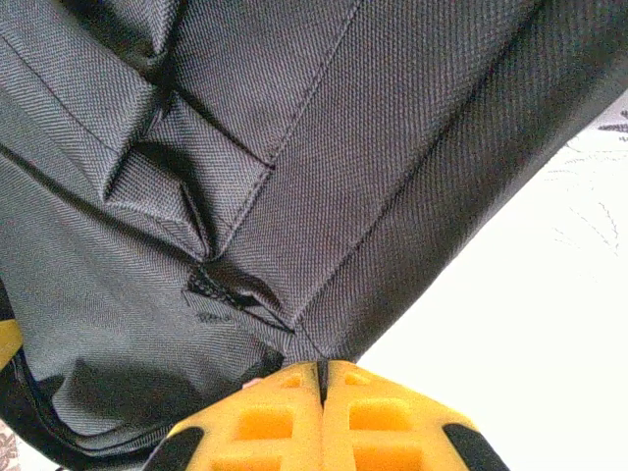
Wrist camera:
Q: For the spot at pixel (x=133, y=409) and the spot at pixel (x=263, y=53), which is farther from the camera? Answer in JSON.
A: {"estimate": "spot at pixel (x=133, y=409)"}
Q: How far into the scene is the spot at pixel (x=231, y=89), counting from the camera, in cm? Answer in JSON.
A: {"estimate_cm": 12.1}
Q: What distance separates the spot at pixel (x=438, y=336) from the camera, in cm? Answer in JSON.
A: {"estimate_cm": 19.4}
Q: So how far away from us is the spot at pixel (x=213, y=114) in this picture, in cm? Answer in JSON.
A: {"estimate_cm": 12.5}
Q: Is the distance from the camera to the spot at pixel (x=296, y=98) greater than the distance to the spot at pixel (x=500, y=455)? Answer in JSON.
A: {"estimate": false}
